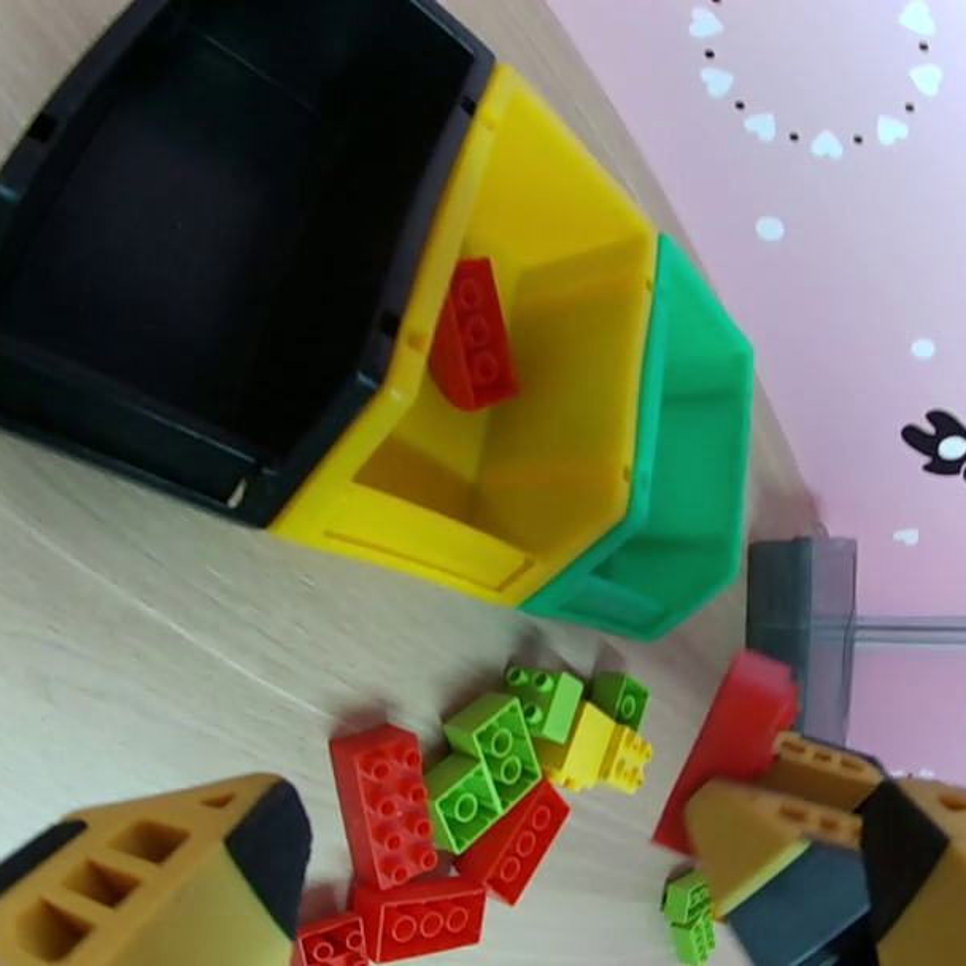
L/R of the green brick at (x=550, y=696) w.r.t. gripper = left
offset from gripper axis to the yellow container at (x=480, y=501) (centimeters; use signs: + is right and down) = (-4.6, 5.4)
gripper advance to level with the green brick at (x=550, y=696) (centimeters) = 16.6
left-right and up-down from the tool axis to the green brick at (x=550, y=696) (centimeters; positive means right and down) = (-1.6, 13.6)
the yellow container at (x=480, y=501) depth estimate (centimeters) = 29.6
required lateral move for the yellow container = left
